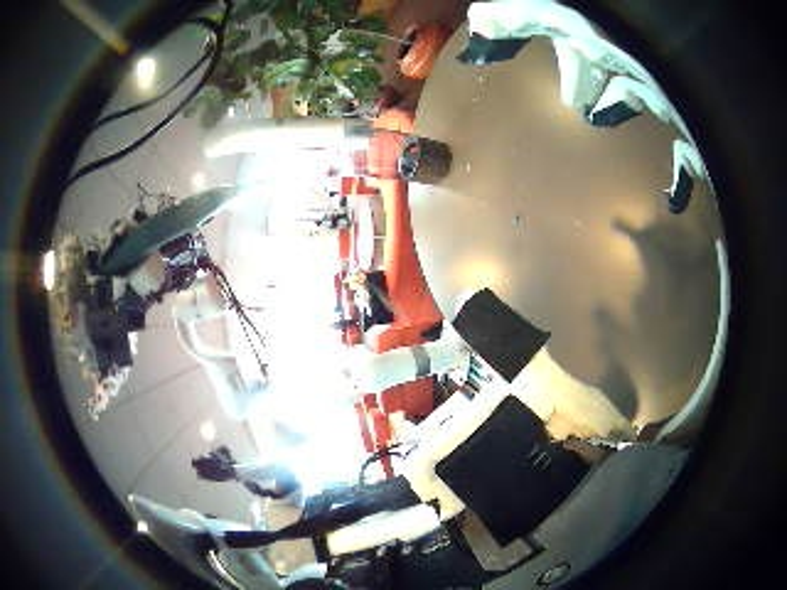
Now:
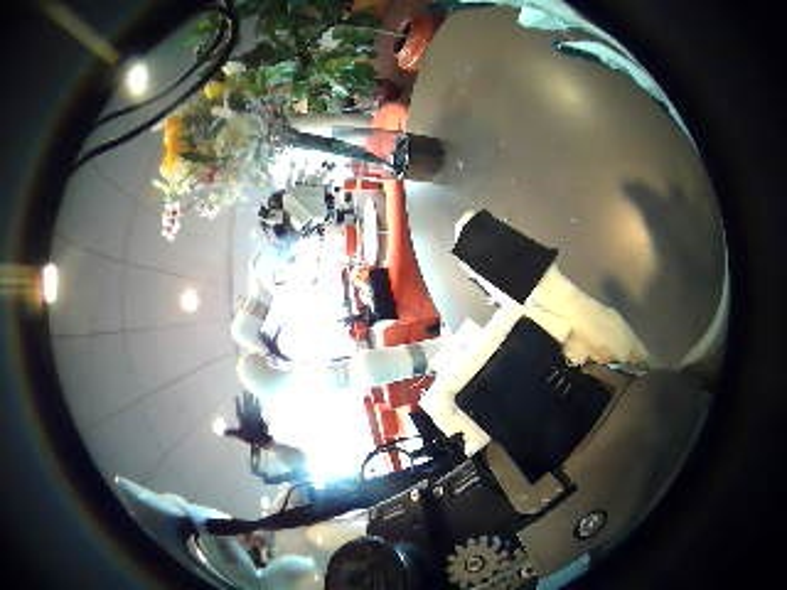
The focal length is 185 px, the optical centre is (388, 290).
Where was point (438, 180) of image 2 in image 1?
[445, 182]
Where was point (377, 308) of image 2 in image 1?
[374, 313]
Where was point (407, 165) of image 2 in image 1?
[416, 165]
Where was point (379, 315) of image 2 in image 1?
[375, 320]
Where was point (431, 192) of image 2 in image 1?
[435, 194]
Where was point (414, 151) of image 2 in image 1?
[423, 153]
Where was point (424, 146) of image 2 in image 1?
[433, 149]
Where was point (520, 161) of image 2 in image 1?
[527, 166]
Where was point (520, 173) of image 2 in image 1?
[527, 177]
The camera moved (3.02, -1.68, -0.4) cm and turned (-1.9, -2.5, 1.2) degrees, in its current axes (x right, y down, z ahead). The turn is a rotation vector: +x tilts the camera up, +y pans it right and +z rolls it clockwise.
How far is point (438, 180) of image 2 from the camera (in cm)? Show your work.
In image 1: (445, 182)
Lens distortion: too large to triangulate
Estimated depth ≈ 39.9 cm
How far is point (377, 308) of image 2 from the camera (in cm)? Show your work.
In image 1: (374, 313)
Lens distortion: small
Without the rotation = (374, 313) rotated by (1.9, 2.5, -1.2) degrees = (383, 307)
Disparity in x = 383 - 377 = 6 px, too small to triangulate
Estimated depth ≈ 117.4 cm
